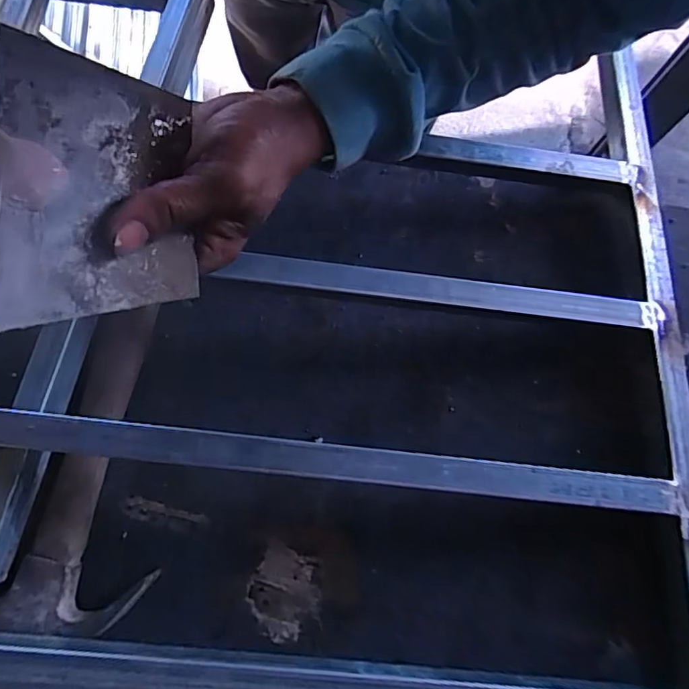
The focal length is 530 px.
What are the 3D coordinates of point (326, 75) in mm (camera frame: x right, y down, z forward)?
(-10, -147, 267)

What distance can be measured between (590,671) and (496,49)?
37.0 cm

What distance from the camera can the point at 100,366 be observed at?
0.36 metres

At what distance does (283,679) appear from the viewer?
30.1cm

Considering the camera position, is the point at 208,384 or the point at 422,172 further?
the point at 422,172

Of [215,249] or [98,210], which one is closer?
[98,210]

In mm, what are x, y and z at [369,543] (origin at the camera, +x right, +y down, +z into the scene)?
(14, 123, 368)

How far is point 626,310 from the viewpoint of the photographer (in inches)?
14.71

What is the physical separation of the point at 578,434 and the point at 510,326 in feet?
0.27

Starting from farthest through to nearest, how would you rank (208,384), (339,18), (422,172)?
(339,18) → (422,172) → (208,384)

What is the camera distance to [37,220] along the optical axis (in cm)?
20.8

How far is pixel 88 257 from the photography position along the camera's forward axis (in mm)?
223

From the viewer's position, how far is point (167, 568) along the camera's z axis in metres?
0.36

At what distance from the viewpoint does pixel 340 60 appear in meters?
0.27

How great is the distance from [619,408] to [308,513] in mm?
221

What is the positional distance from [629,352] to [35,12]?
1.649 feet

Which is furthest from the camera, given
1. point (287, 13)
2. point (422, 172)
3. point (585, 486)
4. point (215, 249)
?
point (287, 13)

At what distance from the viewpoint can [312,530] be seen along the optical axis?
14.42 inches

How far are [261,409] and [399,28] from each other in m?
0.27

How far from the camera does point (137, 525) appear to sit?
1.199 ft

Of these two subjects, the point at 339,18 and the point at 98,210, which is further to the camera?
the point at 339,18

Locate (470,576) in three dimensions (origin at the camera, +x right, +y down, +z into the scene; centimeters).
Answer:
(7.6, 14.1, 36.9)

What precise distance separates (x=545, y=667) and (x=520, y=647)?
16 mm
